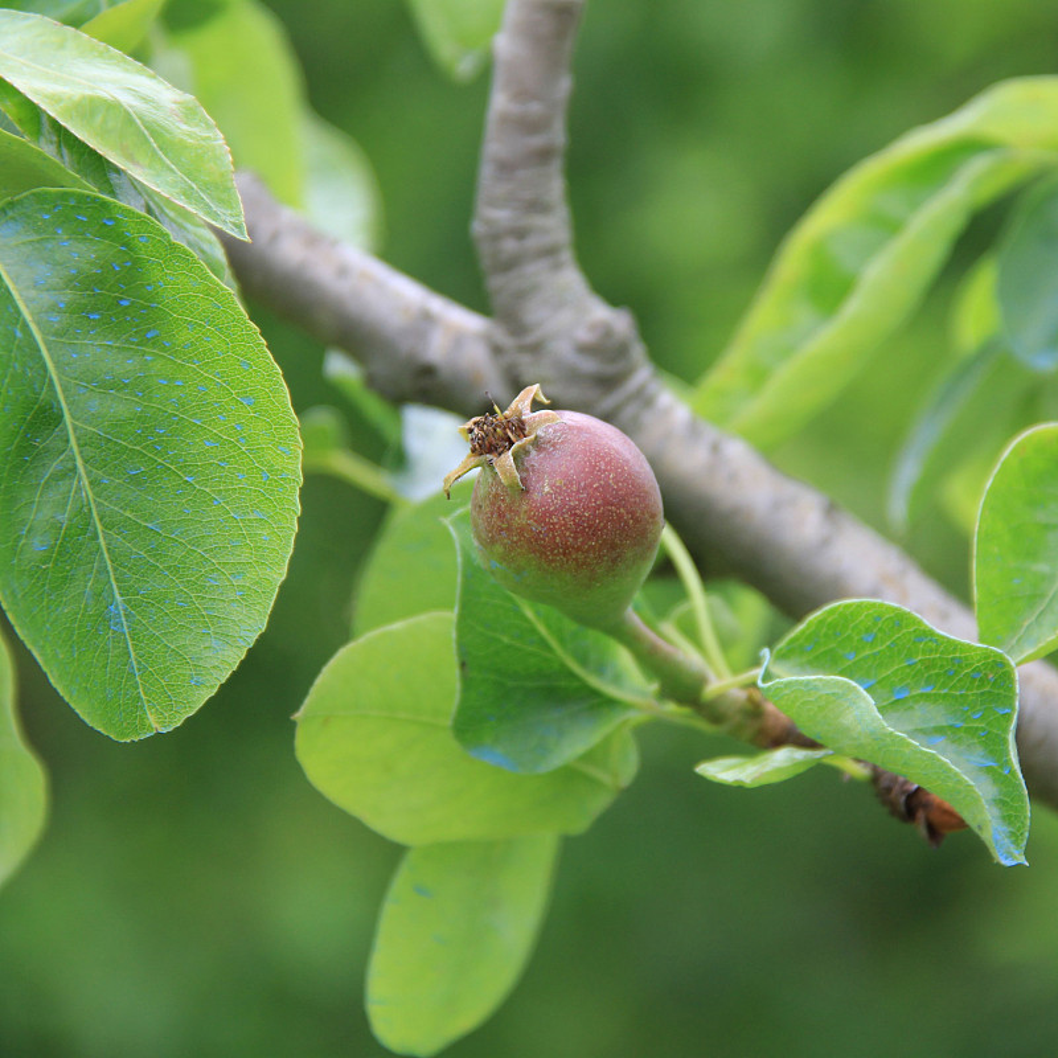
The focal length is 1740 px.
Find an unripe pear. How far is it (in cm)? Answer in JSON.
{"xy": [565, 511], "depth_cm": 19.7}
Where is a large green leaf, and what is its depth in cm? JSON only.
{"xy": [422, 754], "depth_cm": 23.8}
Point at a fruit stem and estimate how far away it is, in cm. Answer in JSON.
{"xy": [697, 687], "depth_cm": 23.0}
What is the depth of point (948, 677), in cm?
19.8
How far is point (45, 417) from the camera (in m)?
0.192
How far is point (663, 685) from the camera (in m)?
0.230
